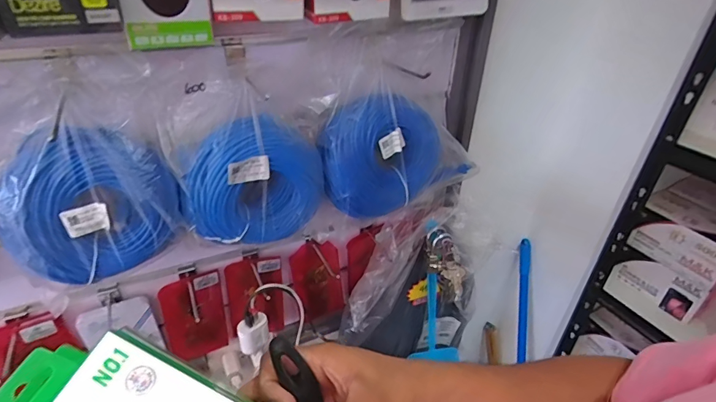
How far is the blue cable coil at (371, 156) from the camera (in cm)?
58.0
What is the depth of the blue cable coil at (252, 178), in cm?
50.2
